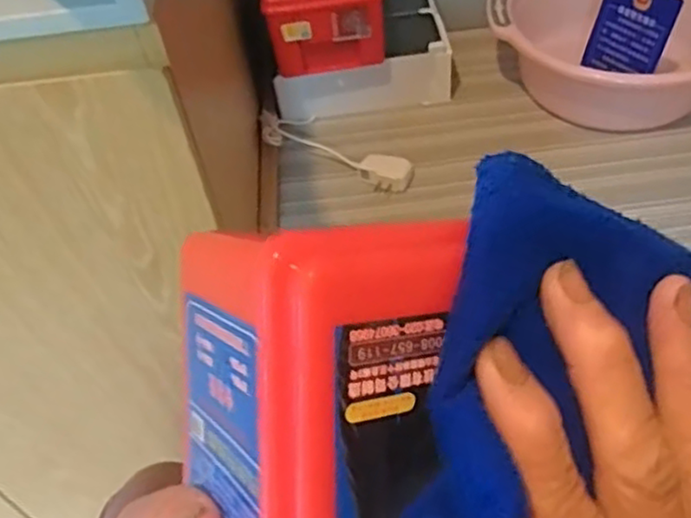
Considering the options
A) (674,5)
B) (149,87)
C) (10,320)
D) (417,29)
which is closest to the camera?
(149,87)

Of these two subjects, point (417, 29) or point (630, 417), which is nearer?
point (630, 417)

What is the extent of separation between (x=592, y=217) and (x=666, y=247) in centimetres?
2.6

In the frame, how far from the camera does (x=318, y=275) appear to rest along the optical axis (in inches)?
6.37

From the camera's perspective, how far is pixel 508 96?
2.956 ft

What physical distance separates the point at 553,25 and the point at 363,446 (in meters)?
0.83

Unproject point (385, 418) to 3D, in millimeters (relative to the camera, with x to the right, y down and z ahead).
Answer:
(10, 39, 172)

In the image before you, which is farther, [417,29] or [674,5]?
[417,29]

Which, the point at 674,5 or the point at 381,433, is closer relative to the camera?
the point at 381,433

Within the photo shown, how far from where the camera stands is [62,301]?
62.3cm

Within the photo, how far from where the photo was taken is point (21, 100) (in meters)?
0.46

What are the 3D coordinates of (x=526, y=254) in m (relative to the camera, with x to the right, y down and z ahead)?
(0.048, -0.001, 0.180)

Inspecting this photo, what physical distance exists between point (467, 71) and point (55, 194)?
612 millimetres

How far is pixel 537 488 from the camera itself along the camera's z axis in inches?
6.53

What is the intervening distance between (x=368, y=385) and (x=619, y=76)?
788 mm

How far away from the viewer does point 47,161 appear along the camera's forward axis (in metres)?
0.50

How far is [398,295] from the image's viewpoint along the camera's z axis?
0.572 ft

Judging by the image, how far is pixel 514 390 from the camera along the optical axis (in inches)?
6.62

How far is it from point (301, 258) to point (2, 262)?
494 millimetres

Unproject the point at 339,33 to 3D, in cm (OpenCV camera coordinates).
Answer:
(-0.6, -26.2, 79.0)

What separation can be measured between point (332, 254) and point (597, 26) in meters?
0.81

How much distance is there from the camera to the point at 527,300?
0.18m

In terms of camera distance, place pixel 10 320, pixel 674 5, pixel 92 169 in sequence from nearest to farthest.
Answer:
1. pixel 92 169
2. pixel 10 320
3. pixel 674 5
